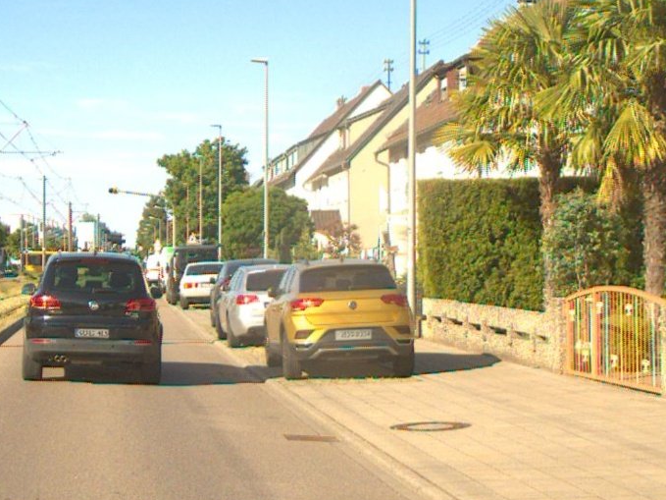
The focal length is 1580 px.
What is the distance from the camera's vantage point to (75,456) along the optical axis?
12.6 m

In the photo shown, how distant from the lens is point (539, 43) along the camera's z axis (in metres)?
26.7

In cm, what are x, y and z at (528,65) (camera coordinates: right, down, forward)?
(322, -294, 2724)

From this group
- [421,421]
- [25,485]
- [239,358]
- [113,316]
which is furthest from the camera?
[239,358]

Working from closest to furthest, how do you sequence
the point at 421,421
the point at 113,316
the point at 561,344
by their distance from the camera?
the point at 421,421
the point at 113,316
the point at 561,344

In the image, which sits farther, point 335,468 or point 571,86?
point 571,86

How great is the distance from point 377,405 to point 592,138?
6942 mm

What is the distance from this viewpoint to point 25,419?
1524 centimetres

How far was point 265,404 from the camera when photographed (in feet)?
59.4

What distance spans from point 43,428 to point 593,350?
8251 millimetres

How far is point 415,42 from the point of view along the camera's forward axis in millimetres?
30243

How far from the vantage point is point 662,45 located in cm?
2200

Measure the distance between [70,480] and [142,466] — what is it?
105cm

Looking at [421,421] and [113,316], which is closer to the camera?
[421,421]

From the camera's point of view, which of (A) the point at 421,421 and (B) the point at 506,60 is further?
(B) the point at 506,60

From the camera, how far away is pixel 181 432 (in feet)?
48.2

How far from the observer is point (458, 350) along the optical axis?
85.7 feet

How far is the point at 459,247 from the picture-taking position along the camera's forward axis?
2926 centimetres

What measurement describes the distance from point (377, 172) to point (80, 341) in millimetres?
60989

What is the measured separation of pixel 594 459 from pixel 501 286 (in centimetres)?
1682

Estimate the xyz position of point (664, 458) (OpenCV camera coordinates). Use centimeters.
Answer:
(251, 152, 1257)

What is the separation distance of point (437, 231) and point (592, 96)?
3810 millimetres

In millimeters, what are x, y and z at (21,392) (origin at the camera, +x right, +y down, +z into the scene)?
(-3658, 1602, 18393)
